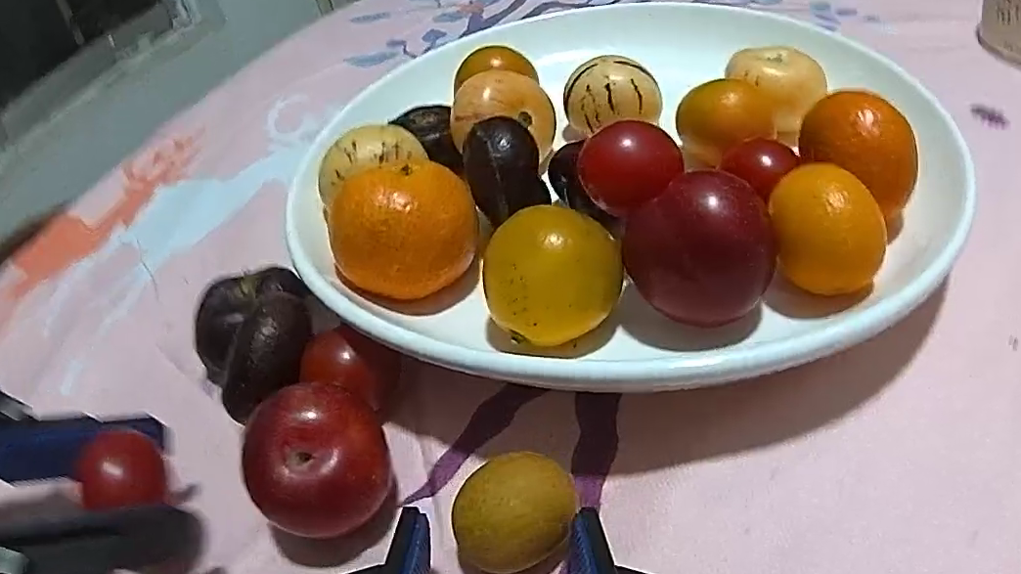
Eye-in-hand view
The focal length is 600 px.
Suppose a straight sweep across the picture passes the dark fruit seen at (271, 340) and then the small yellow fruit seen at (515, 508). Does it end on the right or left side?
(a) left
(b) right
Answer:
(b) right
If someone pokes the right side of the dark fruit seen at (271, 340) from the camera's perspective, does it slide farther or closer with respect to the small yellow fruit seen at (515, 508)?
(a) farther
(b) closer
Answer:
(a) farther
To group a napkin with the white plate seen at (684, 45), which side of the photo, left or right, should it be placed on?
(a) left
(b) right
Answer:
(b) right
